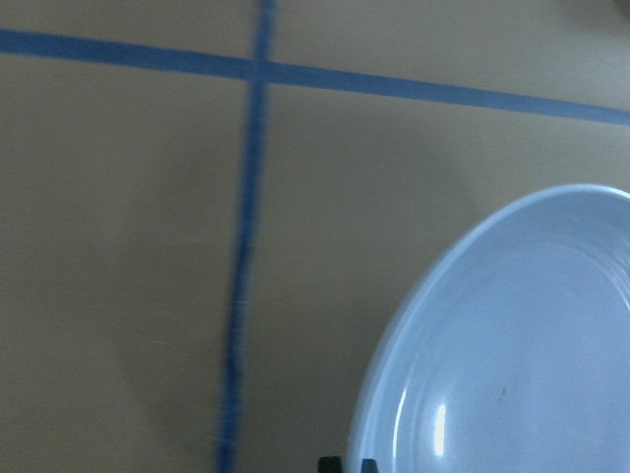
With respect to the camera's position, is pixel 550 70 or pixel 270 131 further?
pixel 550 70

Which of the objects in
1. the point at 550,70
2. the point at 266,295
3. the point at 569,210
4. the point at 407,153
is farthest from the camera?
the point at 550,70

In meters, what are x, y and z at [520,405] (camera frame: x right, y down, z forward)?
(0.093, 0.076, 0.208)

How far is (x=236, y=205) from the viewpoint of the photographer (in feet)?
0.690

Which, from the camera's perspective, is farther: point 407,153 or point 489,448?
point 407,153

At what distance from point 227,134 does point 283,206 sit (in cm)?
4.2

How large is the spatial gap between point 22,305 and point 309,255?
0.124 m

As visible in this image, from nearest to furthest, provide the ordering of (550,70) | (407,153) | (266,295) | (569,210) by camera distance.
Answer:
(569,210), (266,295), (407,153), (550,70)

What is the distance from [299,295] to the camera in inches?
8.94

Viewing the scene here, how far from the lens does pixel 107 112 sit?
186mm

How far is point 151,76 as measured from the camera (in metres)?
0.191

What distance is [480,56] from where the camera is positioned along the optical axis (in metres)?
0.258

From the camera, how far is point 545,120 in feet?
0.922

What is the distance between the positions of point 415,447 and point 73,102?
0.198 meters

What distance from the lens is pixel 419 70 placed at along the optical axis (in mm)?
243

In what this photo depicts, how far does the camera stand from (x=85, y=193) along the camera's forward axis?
0.610 ft

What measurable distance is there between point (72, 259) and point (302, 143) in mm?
113

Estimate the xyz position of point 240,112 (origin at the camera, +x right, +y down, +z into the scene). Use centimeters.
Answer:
(-3.4, -5.7, 20.7)

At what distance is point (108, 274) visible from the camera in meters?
0.192

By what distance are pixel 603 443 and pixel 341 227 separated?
0.163 meters

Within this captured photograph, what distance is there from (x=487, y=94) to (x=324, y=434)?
0.679 feet

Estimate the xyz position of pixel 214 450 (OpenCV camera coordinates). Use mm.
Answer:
(-47, 99, 213)
